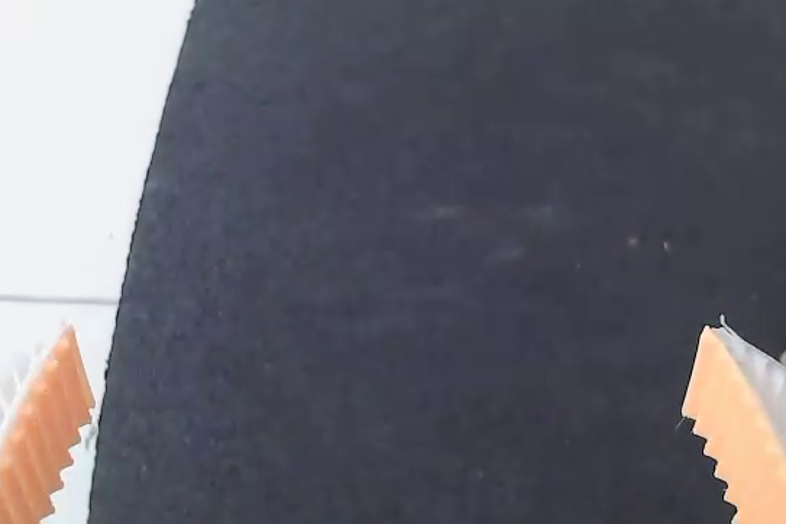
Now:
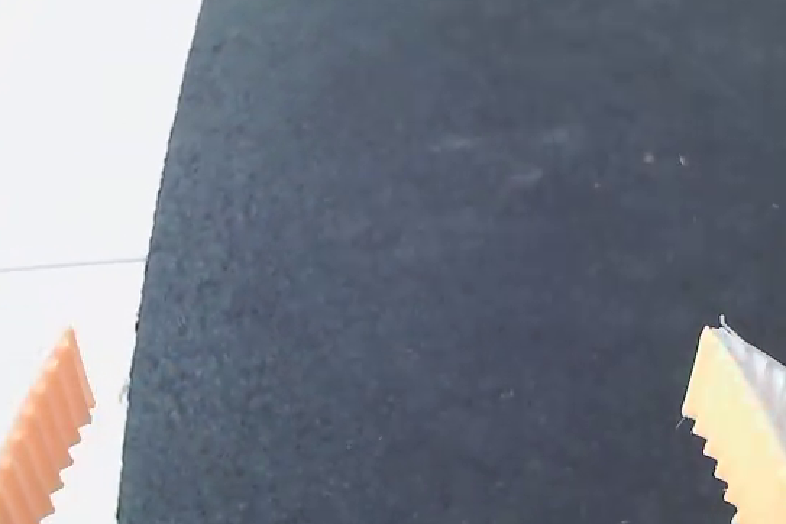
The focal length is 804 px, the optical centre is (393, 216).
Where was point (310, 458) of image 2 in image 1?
[277, 523]
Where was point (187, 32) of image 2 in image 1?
[169, 65]
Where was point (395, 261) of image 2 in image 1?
[370, 331]
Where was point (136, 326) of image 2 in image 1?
[106, 373]
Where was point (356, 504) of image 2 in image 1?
out of view
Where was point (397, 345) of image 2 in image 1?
[368, 417]
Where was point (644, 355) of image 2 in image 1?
[612, 442]
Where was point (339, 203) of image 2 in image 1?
[316, 266]
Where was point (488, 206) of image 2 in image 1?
[467, 281]
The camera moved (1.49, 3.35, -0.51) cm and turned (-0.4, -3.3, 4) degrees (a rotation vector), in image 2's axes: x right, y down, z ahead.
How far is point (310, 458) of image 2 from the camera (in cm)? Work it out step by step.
Match in image 1: (277, 523)
Lens distortion: too large to triangulate
Depth by eye ≈ 36.6 cm
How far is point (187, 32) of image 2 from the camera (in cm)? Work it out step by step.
Match in image 1: (169, 65)
Lens distortion: too large to triangulate
Depth by eye ≈ 55.0 cm
